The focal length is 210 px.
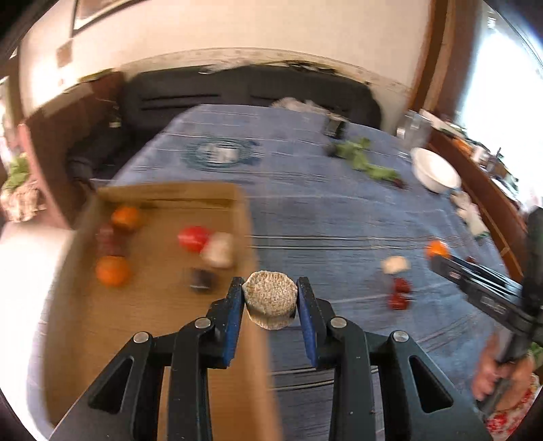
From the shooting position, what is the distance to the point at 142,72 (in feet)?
3.32

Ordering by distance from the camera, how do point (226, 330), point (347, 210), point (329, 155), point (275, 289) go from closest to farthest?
1. point (226, 330)
2. point (275, 289)
3. point (347, 210)
4. point (329, 155)

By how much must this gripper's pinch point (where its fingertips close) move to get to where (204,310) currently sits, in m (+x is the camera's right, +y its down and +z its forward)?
(-0.062, 0.042, 0.048)

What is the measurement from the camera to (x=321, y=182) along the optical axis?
34.8cm

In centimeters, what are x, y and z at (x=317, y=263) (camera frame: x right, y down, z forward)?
(5.5, 4.0, 23.9)

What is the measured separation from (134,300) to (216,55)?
1601mm

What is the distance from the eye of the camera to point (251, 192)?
29.9 cm

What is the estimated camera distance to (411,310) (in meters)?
0.20

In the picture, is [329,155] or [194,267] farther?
[329,155]

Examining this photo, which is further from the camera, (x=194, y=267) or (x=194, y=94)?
(x=194, y=94)

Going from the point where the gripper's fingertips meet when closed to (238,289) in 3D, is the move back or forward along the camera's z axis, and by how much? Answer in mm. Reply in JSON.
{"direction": "back", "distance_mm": 25}

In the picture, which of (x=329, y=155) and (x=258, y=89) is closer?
(x=329, y=155)

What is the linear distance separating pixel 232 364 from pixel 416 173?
1.785ft

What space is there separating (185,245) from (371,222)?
0.856ft

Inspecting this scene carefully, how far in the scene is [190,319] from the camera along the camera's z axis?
169mm

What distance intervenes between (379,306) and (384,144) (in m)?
0.53

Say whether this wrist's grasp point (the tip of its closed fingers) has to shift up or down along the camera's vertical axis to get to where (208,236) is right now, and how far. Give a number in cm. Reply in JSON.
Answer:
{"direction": "up", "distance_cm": 2.7}

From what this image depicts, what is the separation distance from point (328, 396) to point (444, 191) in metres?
0.51

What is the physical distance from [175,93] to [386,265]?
4.813 feet

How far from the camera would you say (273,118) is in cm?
54.1

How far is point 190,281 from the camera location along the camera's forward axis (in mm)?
183

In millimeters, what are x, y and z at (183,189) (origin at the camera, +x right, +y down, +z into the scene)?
(-111, -50, 247)

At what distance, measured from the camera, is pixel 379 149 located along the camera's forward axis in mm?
501

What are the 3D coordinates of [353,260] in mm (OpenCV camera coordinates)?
(104, 40, 247)

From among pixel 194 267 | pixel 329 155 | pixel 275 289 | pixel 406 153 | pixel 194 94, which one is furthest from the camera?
pixel 194 94

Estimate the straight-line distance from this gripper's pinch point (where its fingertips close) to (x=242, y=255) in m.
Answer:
0.08

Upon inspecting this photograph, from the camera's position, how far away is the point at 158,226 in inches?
9.21
